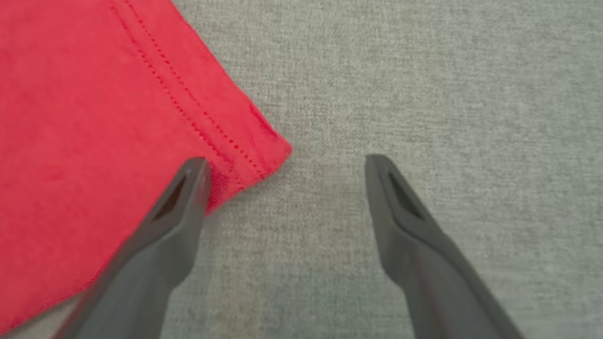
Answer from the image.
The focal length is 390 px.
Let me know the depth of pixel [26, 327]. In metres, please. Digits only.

0.096

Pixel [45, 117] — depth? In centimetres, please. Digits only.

11.0

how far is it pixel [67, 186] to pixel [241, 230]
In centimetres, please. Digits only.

5.0

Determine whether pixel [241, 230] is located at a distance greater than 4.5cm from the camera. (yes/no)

yes

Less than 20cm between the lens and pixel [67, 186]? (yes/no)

yes

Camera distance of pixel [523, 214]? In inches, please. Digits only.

4.7

